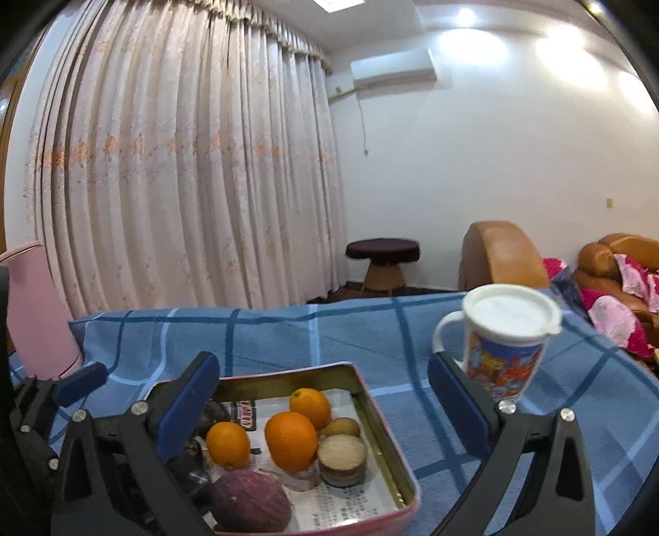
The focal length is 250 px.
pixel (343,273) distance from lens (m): 2.62
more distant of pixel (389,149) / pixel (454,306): pixel (389,149)
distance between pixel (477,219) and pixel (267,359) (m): 2.30
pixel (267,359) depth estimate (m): 0.28
